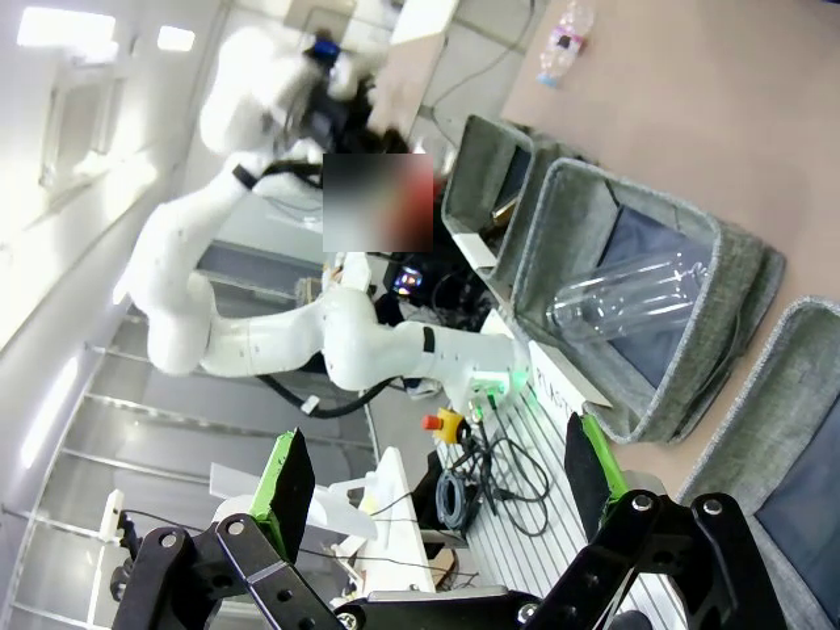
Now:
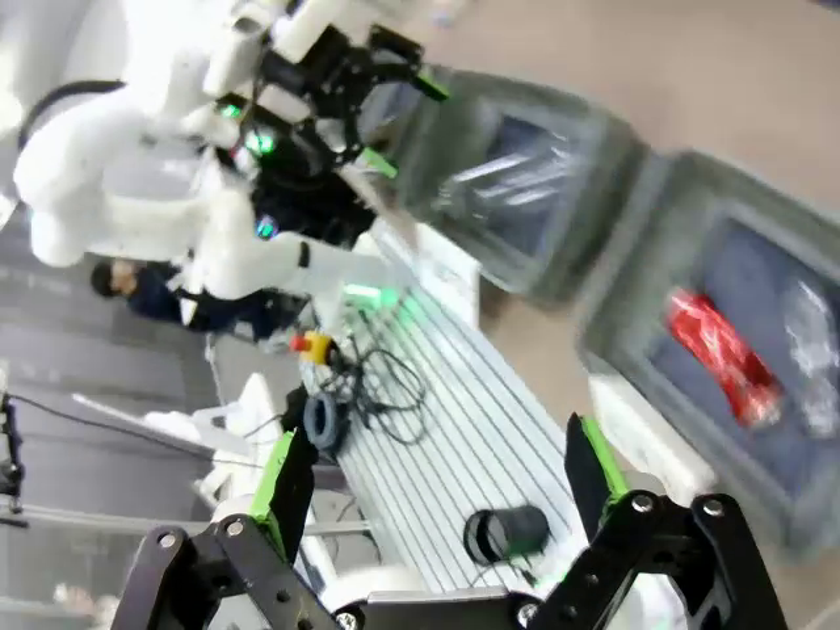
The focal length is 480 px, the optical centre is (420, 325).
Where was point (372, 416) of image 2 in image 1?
[499, 502]
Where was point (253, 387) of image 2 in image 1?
[389, 459]
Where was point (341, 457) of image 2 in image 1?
[470, 538]
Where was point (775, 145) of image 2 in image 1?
out of view
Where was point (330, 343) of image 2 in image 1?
[461, 422]
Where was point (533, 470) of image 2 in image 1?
[647, 584]
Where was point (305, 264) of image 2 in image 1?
[430, 349]
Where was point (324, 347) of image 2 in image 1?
[456, 426]
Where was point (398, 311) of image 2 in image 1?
[527, 396]
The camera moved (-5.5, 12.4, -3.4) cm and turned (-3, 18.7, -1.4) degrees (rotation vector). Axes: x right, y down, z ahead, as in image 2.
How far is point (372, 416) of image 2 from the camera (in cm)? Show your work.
In image 1: (499, 502)
Lens distortion: too large to triangulate
Depth ~ 98.6 cm
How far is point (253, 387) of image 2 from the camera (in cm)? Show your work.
In image 1: (389, 459)
Lens distortion: small
With the camera's turn undone = (389, 459) rotated by (3, -18.7, 1.4) degrees = (220, 439)
Parallax in y = 439 - 387 = 52 px
Pixels from centre = 439 - 325 = 114 px
Depth = (focal length * move down - pixels from centre * move ahead) / parallax = (480 * 12.4 - 114 * (-3.4)) / 52 = (5952 - (-387.6)) / 52 = 6339.6 / 52 = 121.9 cm
